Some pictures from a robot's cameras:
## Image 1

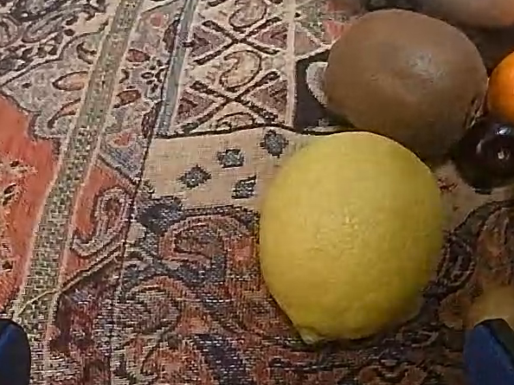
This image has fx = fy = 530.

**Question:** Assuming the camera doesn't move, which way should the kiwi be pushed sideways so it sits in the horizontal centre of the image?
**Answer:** left

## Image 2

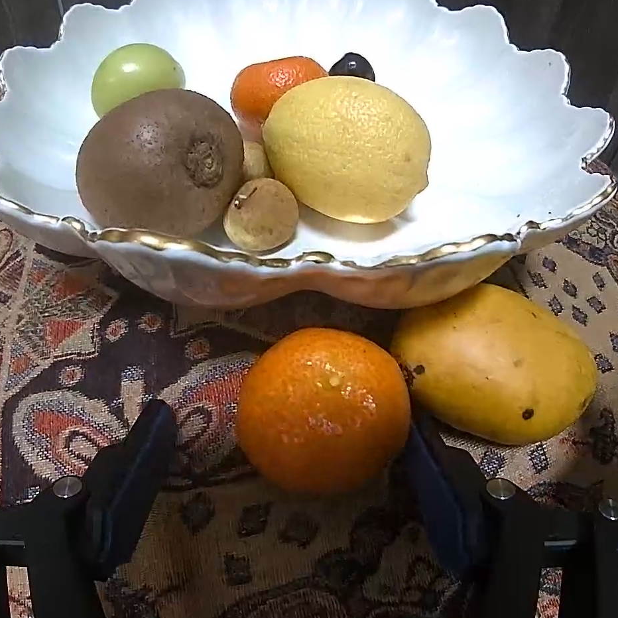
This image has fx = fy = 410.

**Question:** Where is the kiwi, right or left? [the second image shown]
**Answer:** left

